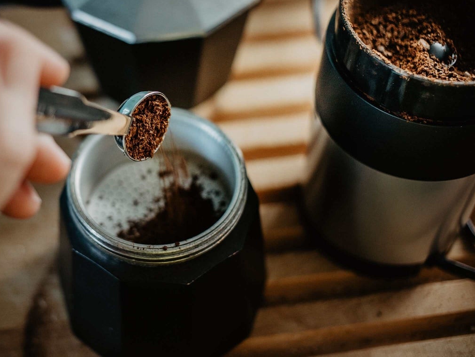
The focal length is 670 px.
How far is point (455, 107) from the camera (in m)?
0.25
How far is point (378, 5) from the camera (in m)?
0.29
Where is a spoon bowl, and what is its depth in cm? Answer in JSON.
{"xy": [129, 112], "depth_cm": 26.2}
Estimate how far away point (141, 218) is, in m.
0.32
